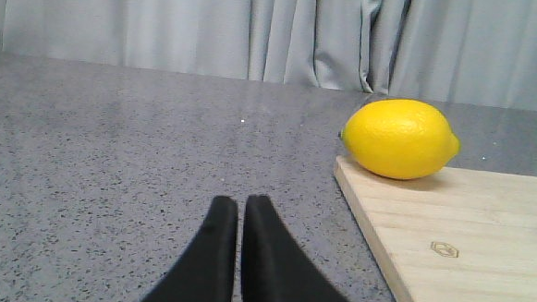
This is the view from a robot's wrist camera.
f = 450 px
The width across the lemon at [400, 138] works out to 7.3 centimetres.
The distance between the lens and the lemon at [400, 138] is 35.5 centimetres.
